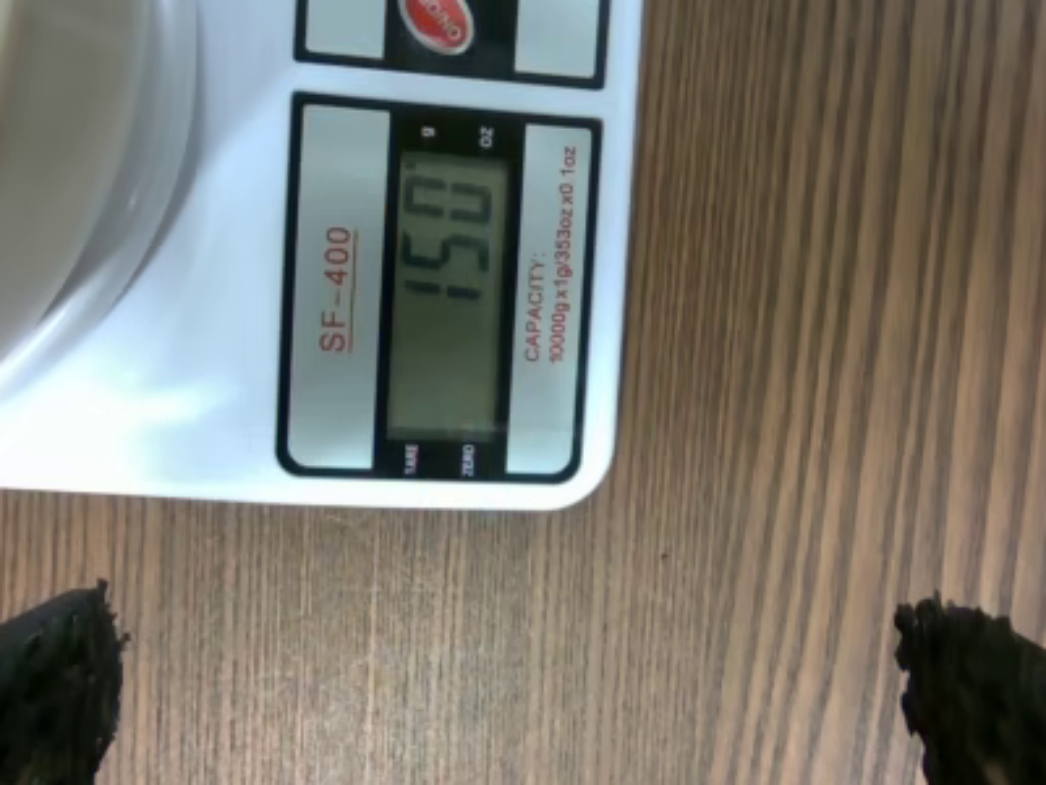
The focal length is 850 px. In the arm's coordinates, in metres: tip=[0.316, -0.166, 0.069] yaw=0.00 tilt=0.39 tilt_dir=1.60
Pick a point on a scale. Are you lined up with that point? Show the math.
Scale: pixel (354, 349)
Where the gripper would land: (533, 500)
Offset right in the image ≈ -0.032 m
Offset up in the image ≈ 0.028 m
Image right, in the arm's axes = (cos(yaw), sin(yaw)) = (cos(0.00), sin(0.00)) = (1.000, 0.000)
Image up, in the arm's axes = (-sin(yaw), cos(yaw)) = (0.000, 1.000)
Move = offset right · image right + offset up · image up = -0.032 · (1.000, 0.000) + 0.028 · (0.000, 1.000) = (-0.032, 0.028) m
Target = tip + move = (0.316, -0.166) + (-0.032, 0.028) = (0.284, -0.138) m
Distance to move = √((-0.032)² + 0.028²) = 0.043 m
Lined up (within 0.02 m)? 0.043 ≥ 0.02, so no
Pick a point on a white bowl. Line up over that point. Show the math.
White bowl: pixel (27, 187)
Where the gripper would land: (533, 500)
Offset right in the image ≈ -0.049 m
Offset up in the image ≈ 0.049 m
Image right, in the arm's axes = (cos(yaw), sin(yaw)) = (cos(0.00), sin(0.00)) = (1.000, 0.000)
Image up, in the arm's axes = (-sin(yaw), cos(yaw)) = (0.000, 1.000)
Move = offset right · image right + offset up · image up = -0.049 · (1.000, 0.000) + 0.049 · (0.000, 1.000) = (-0.049, 0.049) m
Target = tip + move = (0.316, -0.166) + (-0.049, 0.049) = (0.267, -0.117) m
Distance to move = √((-0.049)² + 0.049²) = 0.069 m
Lined up before moving (within 0.02 m)? 0.069 ≥ 0.02, so no
